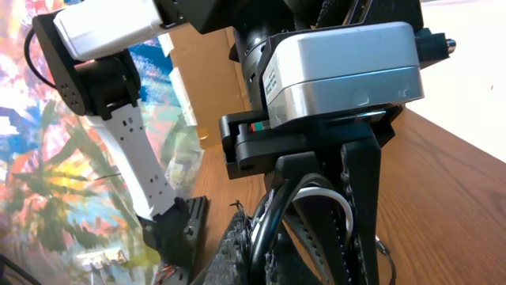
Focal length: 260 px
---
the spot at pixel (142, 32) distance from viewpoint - 232mm
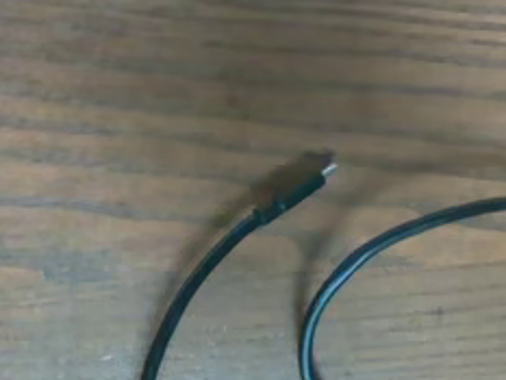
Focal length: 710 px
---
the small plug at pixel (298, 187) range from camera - 240mm
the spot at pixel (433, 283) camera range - 238mm
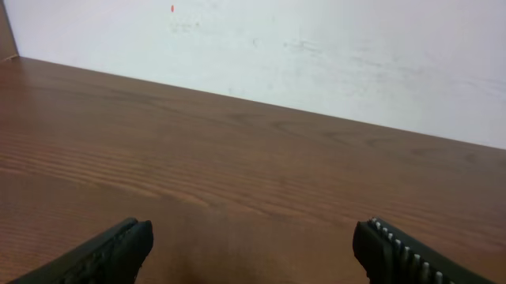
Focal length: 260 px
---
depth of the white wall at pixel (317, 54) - 555mm
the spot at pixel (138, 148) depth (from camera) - 387mm
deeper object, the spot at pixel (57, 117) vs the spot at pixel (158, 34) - the spot at pixel (158, 34)
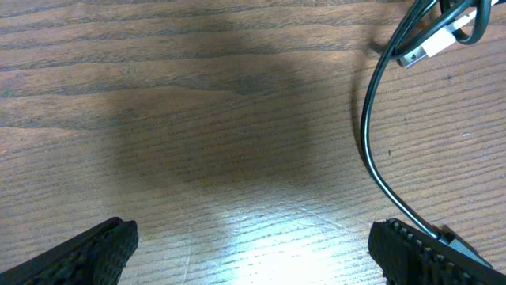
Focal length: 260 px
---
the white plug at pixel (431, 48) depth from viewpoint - 138mm
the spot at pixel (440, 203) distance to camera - 152mm
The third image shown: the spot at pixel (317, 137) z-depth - 525mm
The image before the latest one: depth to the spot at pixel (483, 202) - 435mm
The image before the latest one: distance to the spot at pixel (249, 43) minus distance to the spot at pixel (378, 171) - 91mm
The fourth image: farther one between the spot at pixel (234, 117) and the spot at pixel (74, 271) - the spot at pixel (234, 117)
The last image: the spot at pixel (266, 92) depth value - 147mm
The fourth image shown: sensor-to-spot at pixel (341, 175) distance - 149mm
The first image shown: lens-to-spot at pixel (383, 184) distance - 635mm
